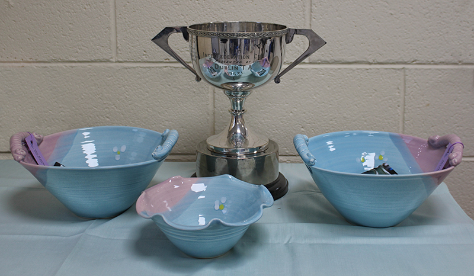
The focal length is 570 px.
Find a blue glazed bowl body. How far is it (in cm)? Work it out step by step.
Location: (100, 166)
Edge pixels: (37, 178), (170, 151)
Apparent span = √((170 - 37)² + (178 - 151)²) = 136 px
Actual span ≈ 23.5 cm
Depth = focal length · actual span / apparent span = 570 · 23.5 / 136 = 98.5 cm
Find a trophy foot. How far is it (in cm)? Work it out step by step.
Location: (244, 167)
Edge pixels: (197, 157), (285, 179)
Apparent span = √((285 - 197)² + (179 - 157)²) = 91 px
Actual span ≈ 17.0 cm
Depth = focal length · actual span / apparent span = 570 · 17.0 / 91 = 106.5 cm
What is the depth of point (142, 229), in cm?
96.0
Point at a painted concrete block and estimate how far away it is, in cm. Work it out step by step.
Location: (322, 103)
Edge pixels: (217, 115), (402, 94)
Apparent span = √((402 - 217)² + (115 - 94)²) = 186 px
Actual span ≈ 41.4 cm
Depth = focal length · actual span / apparent span = 570 · 41.4 / 186 = 126.9 cm
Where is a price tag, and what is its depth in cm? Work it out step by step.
Location: (35, 150)
Edge pixels: (28, 132), (44, 165)
Apparent span = √((44 - 28)² + (165 - 132)²) = 37 px
Actual span ≈ 6.7 cm
Depth = focal length · actual span / apparent span = 570 · 6.7 / 37 = 103.2 cm
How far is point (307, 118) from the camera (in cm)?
127.6
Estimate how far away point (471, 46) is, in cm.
123.1
